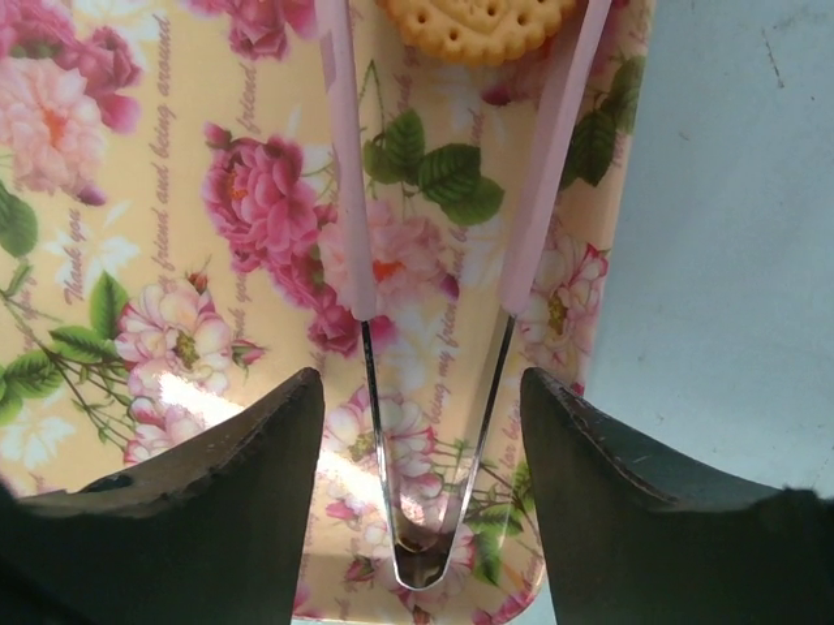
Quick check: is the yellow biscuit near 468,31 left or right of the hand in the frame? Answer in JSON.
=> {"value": "right"}
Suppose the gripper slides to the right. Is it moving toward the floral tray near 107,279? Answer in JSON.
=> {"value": false}
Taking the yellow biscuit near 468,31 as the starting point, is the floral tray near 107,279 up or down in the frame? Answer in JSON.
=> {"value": "down"}
